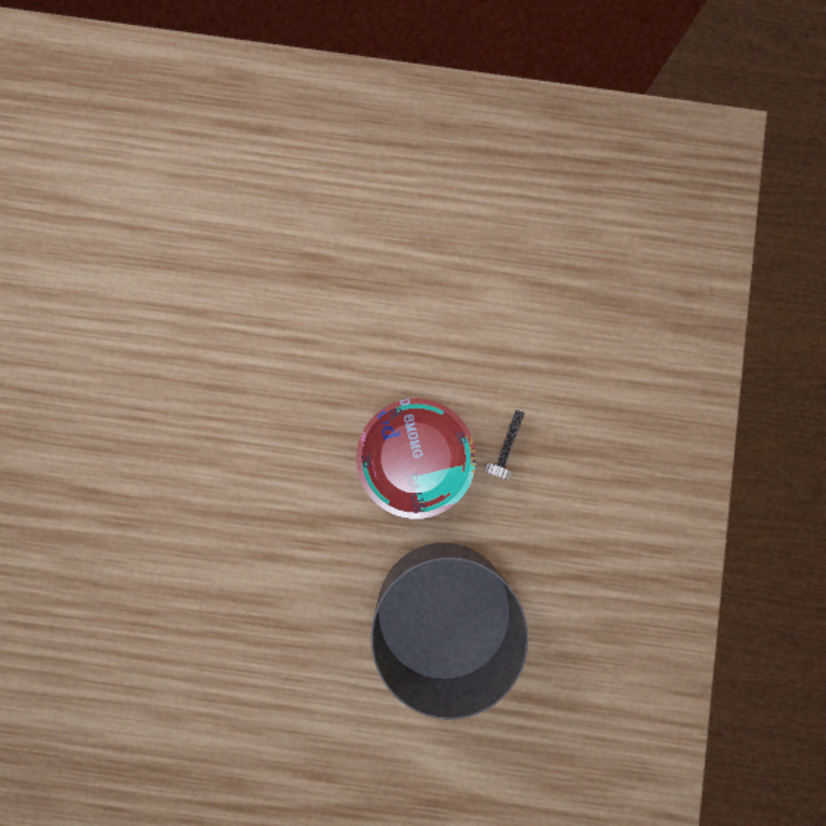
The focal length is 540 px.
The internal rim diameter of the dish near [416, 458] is 7.4 cm.
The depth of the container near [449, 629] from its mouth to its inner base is 5.3 cm.
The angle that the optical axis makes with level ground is 86 deg.
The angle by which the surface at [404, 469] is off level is 0 deg.
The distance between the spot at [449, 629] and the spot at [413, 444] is 13.0 cm.
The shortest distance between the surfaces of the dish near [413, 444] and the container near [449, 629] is 2.1 cm.
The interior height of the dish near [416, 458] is 1.4 cm.
